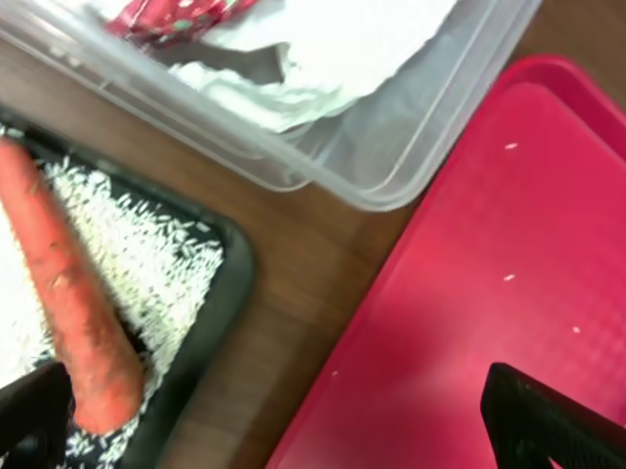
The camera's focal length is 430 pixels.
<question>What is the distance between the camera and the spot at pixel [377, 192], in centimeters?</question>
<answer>14.8 cm</answer>
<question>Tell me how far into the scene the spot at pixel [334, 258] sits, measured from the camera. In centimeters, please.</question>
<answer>26.0 cm</answer>
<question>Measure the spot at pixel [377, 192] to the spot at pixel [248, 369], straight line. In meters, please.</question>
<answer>0.153 m</answer>
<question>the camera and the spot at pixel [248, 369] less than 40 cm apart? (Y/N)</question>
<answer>Y</answer>
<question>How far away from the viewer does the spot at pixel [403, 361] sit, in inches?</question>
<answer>11.2 in</answer>
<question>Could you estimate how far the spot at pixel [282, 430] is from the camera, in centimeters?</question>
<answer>26.5 cm</answer>
